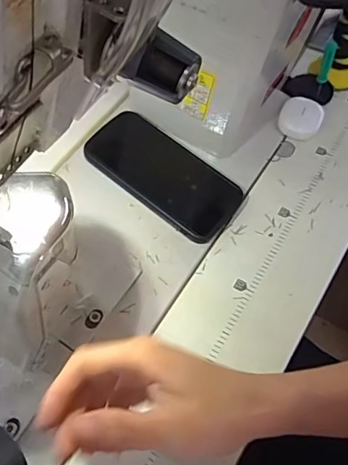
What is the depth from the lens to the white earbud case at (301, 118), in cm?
55.9
